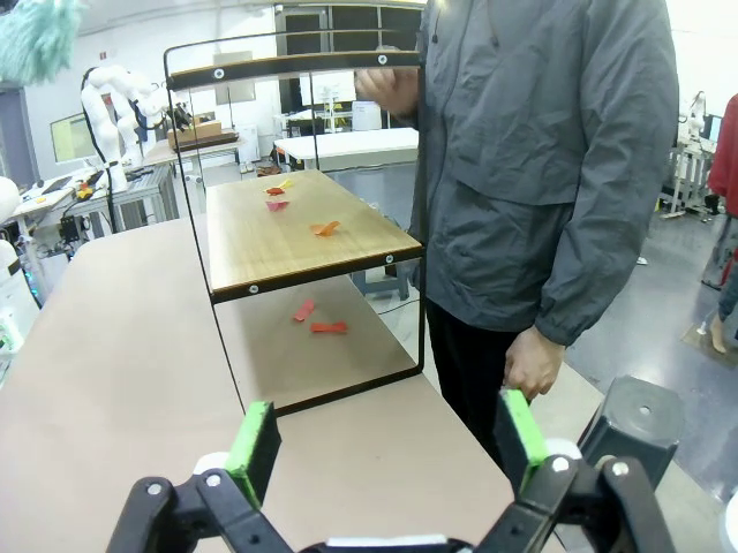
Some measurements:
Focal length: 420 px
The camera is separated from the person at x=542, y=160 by 44.4 cm.
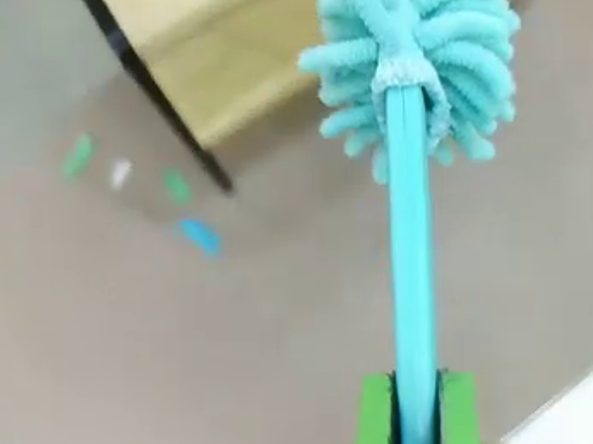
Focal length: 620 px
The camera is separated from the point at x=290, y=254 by 66.1 cm.
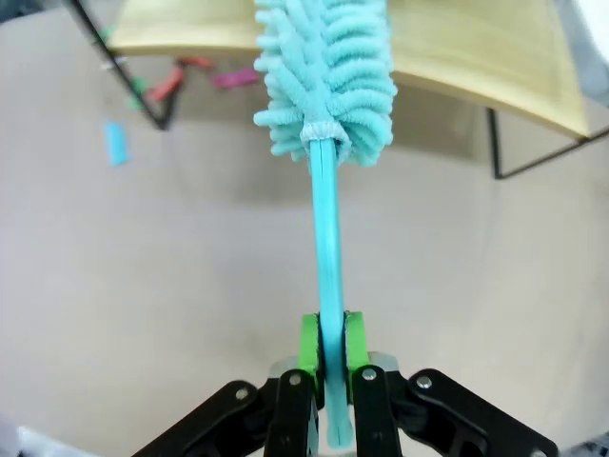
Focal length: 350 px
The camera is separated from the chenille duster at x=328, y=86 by 14.9 cm.
